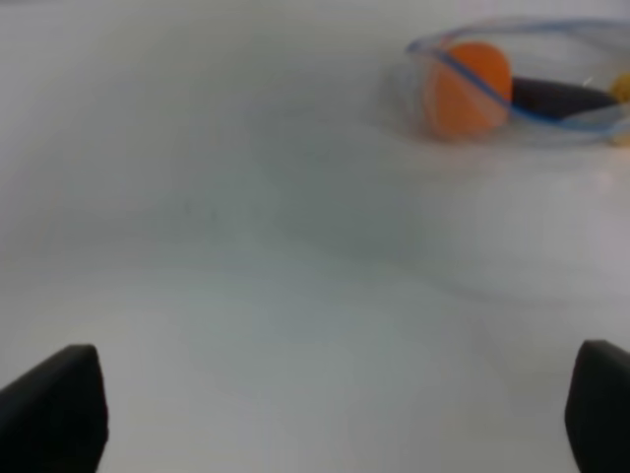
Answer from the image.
camera to the point at (422,344) distance pls
Tell me briefly.
=> Roughly 40.3 centimetres from the viewpoint.
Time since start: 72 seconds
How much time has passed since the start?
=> 72 seconds have passed since the start.
Report the depth value at the bag at (532,89). Tell me briefly.
=> Approximately 50.1 centimetres.
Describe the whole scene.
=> A blurry, pale grey-white surface fills most of the view. Near the upper right is a see-through bag with a coloured edge, holding a few brightly coloured and dark items. Two black gripper tips poke in at the lower left and lower right corners.
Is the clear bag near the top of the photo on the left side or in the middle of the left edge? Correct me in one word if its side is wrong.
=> Right
Which is further off, the point at (302,357) or the point at (51,410)? Answer in a sentence.
=> The point at (302,357) is deeper.
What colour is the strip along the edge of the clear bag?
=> Blue
Quick one: depth of the point at (526,236)? Tell me briefly.
=> About 44.7 centimetres.
